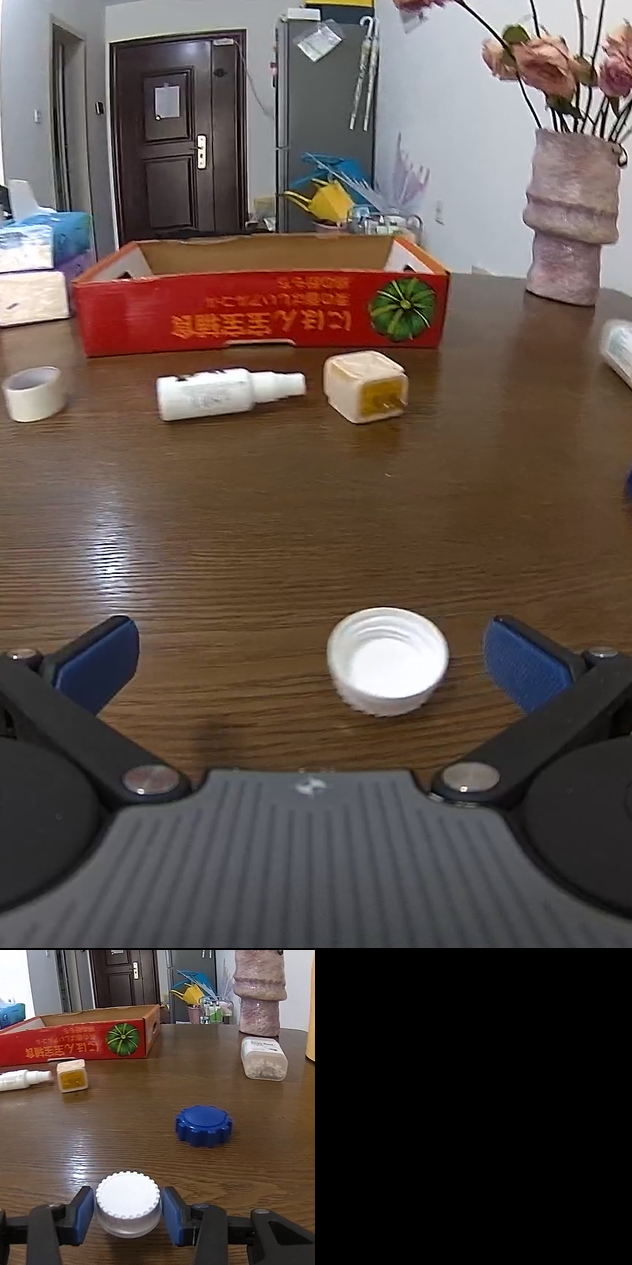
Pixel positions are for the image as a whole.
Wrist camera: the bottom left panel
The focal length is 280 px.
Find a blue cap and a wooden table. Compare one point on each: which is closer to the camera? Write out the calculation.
Blue cap: pixel (203, 1126), depth: about 24.4 cm
Wooden table: pixel (127, 1119), depth: about 30.2 cm
Comparison: 24.4 < 30.2
Answer: blue cap
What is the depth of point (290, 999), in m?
0.907
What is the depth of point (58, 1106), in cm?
34.5
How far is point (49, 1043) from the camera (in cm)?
49.8
